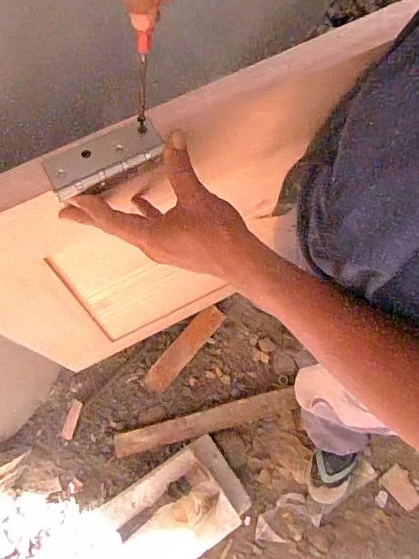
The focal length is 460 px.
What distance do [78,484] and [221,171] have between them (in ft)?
3.022

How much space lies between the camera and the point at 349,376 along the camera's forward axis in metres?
0.354

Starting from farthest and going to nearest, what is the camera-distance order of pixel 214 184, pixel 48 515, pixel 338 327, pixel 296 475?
pixel 296 475, pixel 48 515, pixel 214 184, pixel 338 327

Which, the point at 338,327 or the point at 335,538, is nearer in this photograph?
the point at 338,327

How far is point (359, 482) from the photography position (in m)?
1.187

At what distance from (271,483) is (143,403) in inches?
15.16

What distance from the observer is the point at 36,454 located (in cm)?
107.4

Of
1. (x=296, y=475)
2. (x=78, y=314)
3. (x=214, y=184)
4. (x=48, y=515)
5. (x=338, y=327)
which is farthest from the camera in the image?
(x=296, y=475)

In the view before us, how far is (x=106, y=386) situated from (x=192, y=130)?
2.689 feet

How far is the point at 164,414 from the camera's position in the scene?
117.6 cm

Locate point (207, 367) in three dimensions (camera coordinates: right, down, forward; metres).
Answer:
(-0.009, 0.236, 1.227)

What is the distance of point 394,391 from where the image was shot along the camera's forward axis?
0.338 metres

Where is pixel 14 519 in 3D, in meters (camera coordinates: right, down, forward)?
(-0.477, 0.584, 1.077)

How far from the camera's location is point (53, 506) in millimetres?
1122

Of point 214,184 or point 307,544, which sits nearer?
point 214,184

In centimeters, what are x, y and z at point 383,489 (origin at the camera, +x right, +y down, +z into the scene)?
(43.6, 53.3, 119.3)

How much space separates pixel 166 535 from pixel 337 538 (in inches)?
16.41

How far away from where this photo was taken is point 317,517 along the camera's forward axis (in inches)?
45.15

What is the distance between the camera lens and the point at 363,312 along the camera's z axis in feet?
1.185

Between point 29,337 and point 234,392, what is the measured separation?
2.144 feet

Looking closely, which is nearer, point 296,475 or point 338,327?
point 338,327

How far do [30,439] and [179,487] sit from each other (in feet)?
1.252

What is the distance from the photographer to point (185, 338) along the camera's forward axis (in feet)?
3.998
